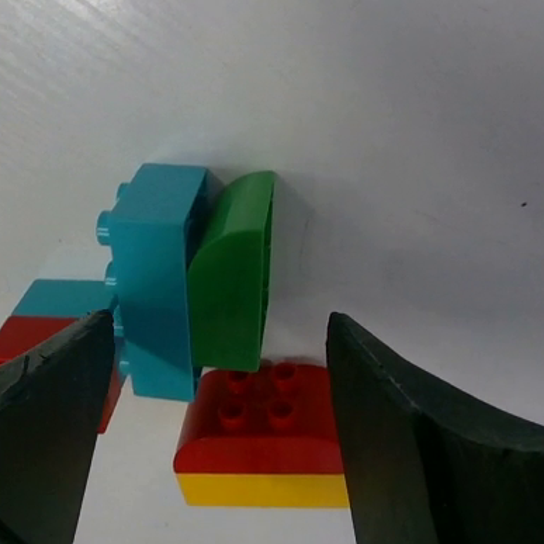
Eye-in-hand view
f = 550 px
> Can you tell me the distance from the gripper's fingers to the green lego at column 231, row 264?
about 23 mm
